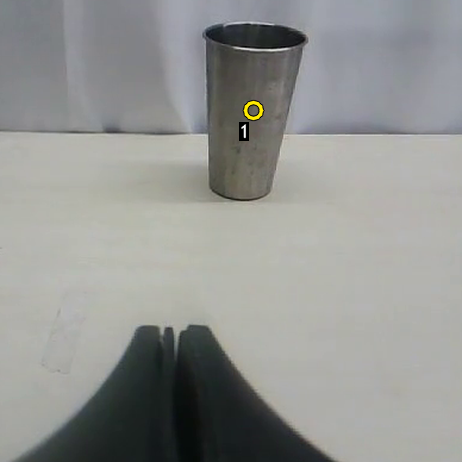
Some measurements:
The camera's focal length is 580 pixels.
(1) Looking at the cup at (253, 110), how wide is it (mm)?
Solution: 70 millimetres
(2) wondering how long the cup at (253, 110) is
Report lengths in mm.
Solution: 159 millimetres
